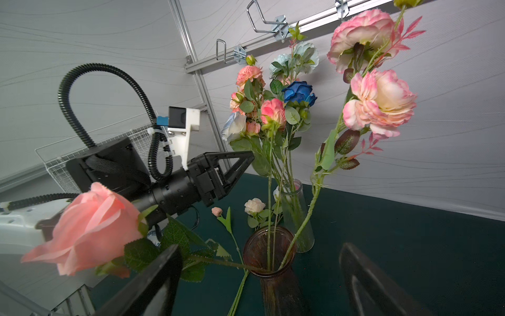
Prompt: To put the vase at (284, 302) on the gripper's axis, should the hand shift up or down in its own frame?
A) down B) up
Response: A)

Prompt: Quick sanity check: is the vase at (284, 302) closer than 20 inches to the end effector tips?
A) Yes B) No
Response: A)

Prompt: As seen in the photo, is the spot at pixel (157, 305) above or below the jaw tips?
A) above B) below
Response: B)

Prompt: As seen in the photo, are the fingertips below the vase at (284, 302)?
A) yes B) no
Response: B)

